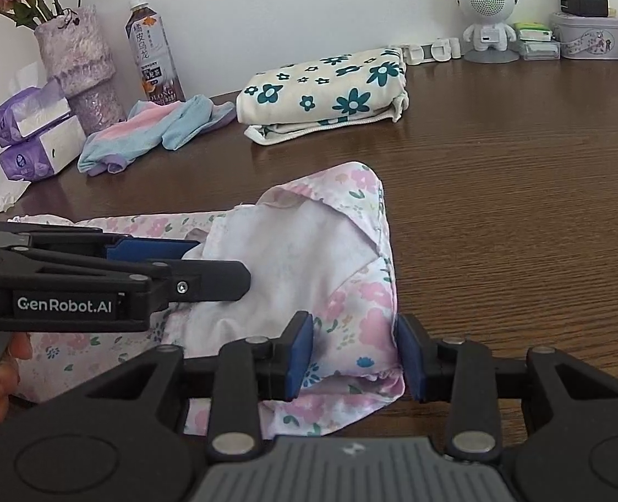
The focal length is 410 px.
what is distance of pixel 297,200 to the camera
(a) 78.7 cm
(b) 30.8 cm
(c) 49.3 cm
(d) 19.3 cm
Answer: d
what is distance of pixel 326,203 to the camera
(a) 17.8 cm
(b) 8.2 cm
(c) 3.7 cm
Answer: a
what is distance of pixel 549,250 to the camera
(a) 18.9 cm
(b) 41.4 cm
(c) 3.9 cm
(d) 8.6 cm
Answer: a
what is distance of pixel 106,109 to the camera
(a) 31.5 cm
(b) 64.7 cm
Answer: b
what is distance of pixel 59,125 to the camera
(a) 237.0 cm
(b) 26.0 cm
(c) 54.4 cm
(d) 113.5 cm
Answer: c
what is distance of pixel 355,391 to the camera
(a) 51.7 cm
(b) 21.5 cm
(c) 33.3 cm
(d) 13.9 cm
Answer: d
How far is pixel 326,203 away from pixel 106,109?
(a) 64.3 cm
(b) 32.9 cm
(c) 16.8 cm
Answer: a
Tell me how far into the scene pixel 299,146 sits, measured from the camera.
(a) 37.9 cm
(b) 18.7 cm
(c) 76.6 cm
Answer: a
